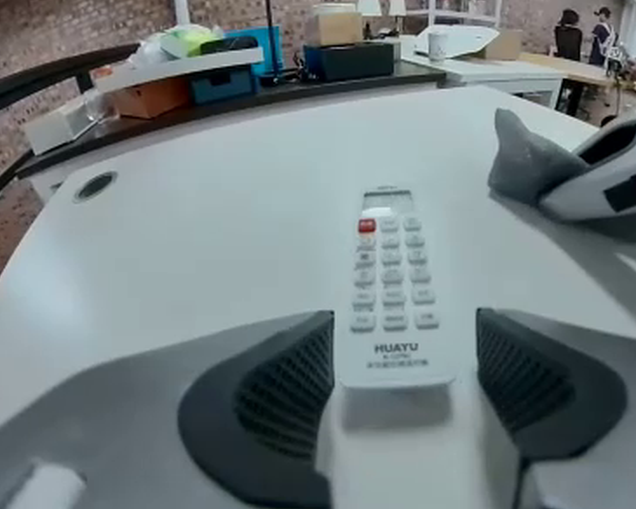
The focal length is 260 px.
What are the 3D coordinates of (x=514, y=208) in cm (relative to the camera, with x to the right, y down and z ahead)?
(14.7, -2.8, 16.0)

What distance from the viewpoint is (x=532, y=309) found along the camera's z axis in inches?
4.28

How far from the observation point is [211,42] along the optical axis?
0.480 m

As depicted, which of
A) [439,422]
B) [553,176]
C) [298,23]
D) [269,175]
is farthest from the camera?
[298,23]

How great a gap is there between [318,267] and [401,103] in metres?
0.339

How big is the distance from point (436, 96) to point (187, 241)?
1.442ft

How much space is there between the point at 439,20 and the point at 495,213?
323.6cm

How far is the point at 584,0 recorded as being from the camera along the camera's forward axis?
1.509 metres

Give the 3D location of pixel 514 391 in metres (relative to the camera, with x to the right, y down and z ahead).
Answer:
(0.056, 0.046, 0.065)

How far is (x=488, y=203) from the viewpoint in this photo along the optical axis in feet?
0.560

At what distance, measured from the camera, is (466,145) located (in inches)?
9.35

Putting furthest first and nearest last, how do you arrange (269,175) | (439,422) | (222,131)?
(222,131)
(269,175)
(439,422)

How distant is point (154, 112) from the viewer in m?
0.528

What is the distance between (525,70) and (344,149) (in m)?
0.824

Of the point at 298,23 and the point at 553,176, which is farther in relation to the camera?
the point at 298,23

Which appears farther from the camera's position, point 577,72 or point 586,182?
point 577,72

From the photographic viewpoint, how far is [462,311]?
0.398ft

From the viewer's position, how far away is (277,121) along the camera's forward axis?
361 mm

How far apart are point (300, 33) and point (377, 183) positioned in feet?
8.634

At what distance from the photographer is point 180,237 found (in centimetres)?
20.6

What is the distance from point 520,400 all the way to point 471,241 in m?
0.110

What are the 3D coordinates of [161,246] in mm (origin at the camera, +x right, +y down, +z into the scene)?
(-120, -1, 202)

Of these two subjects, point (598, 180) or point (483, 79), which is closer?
point (598, 180)
